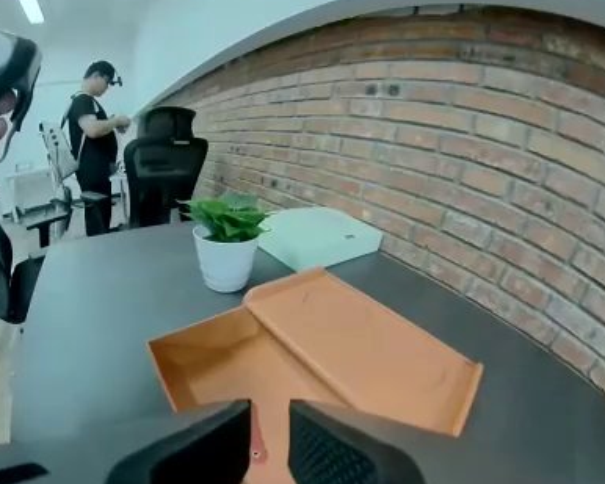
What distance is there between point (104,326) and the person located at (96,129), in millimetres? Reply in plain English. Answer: Roughly 1685 mm.
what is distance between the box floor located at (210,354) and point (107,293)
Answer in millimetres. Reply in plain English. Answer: Straight line: 240 mm.
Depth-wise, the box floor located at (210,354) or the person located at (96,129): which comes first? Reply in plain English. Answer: It looks like the box floor is nearer.
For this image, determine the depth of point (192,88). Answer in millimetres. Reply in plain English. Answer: Around 1584 mm.
